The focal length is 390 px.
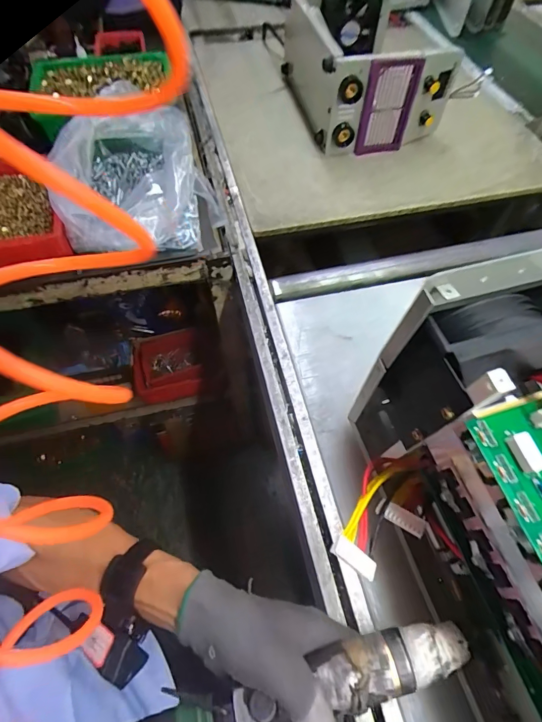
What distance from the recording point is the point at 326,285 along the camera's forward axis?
60.3 cm

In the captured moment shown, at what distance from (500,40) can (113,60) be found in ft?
3.328

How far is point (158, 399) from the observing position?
85.8cm

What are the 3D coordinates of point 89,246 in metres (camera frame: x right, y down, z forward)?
(-0.258, -0.163, 0.550)

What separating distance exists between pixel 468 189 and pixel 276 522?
968 millimetres

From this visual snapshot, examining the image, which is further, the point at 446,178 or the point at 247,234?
the point at 446,178

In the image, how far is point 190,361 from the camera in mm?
869

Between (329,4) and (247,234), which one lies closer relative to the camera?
(247,234)

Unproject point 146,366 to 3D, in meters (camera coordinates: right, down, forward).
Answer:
(-0.291, 0.012, 0.901)

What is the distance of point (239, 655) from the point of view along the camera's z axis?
0.906 ft

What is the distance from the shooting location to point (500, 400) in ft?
0.876

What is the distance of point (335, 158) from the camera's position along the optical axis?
28.20 inches

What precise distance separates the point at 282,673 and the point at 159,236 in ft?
1.717

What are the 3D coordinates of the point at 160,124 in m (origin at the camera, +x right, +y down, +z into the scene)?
(-0.164, -0.350, 0.573)

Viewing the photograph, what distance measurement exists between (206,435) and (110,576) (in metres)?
0.761

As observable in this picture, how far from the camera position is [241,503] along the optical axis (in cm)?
115.2

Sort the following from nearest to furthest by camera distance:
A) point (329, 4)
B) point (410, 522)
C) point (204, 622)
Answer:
point (204, 622)
point (410, 522)
point (329, 4)

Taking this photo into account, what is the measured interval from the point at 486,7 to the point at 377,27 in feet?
1.155

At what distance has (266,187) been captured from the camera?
69.6 centimetres

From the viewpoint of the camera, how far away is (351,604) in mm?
363

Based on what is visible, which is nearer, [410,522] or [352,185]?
[410,522]

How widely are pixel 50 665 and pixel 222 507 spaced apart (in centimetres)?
82.2

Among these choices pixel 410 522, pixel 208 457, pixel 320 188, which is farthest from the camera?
pixel 208 457
